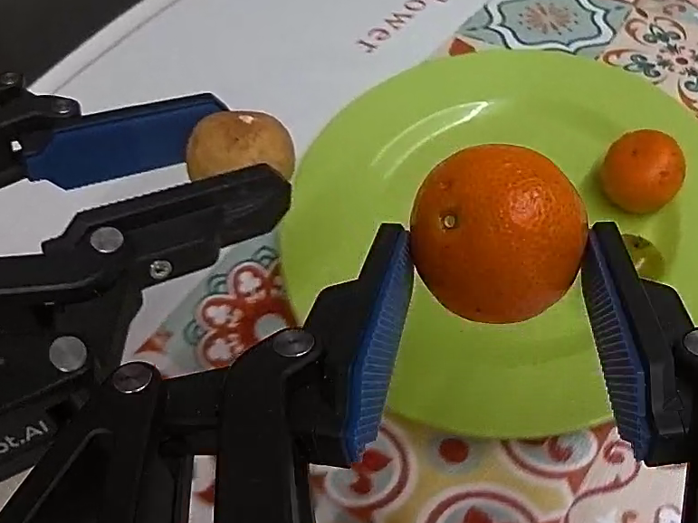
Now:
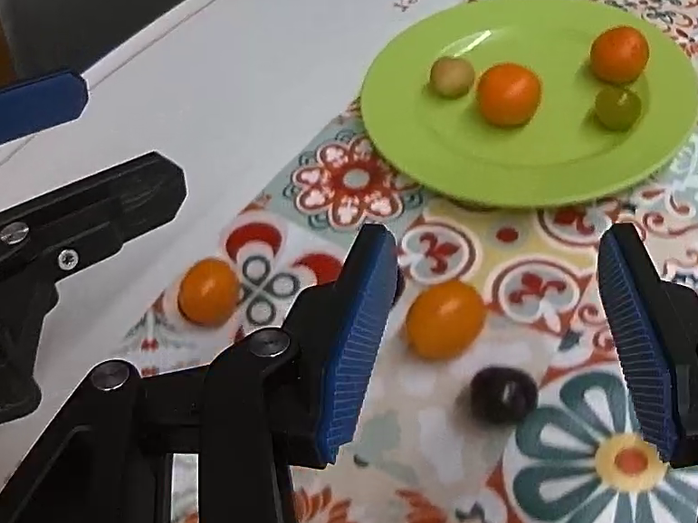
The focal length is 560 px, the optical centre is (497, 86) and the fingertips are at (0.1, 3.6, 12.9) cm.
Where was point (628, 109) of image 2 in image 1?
[647, 273]
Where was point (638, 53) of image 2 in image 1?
[669, 178]
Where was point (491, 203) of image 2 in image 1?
[439, 425]
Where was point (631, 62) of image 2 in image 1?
[659, 191]
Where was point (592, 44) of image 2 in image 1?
[609, 149]
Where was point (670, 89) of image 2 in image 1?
out of view
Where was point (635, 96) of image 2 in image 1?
[658, 248]
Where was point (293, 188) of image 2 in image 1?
[198, 326]
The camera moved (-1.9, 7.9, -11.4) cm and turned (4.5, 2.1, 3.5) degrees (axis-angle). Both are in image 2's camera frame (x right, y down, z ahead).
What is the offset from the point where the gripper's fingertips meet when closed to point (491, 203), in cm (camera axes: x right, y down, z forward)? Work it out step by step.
Same point in image 1: (439, 425)
Lens distortion: too large to triangulate
Estimated depth ≈ 27.9 cm
Right of the camera = (x - centre x) * depth / focal length = (491 - 497) * 27.9 / 560 = -0.3 cm
Down from the camera = (y - centre y) * depth / focal length = (203 - 86) * 27.9 / 560 = 5.8 cm
From the fingertips = (right, down, depth) - fingertips = (-0.3, 5.8, 27.9) - (0.1, 3.6, 12.9) = (-0.4, 2.2, 15.0) cm
Between the fingers? no
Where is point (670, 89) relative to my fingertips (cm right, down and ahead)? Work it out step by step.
Same point in image 1: out of view, so can't triangulate
Estimated depth ≈ 34.8 cm
Right of the camera ≈ 11.1 cm
Down from the camera ≈ 0.2 cm
From the fingertips = (right, down, depth) - fingertips = (11.1, 0.2, 34.8) - (0.1, 3.6, 12.9) = (11.0, -3.4, 21.9) cm
Between the fingers? no
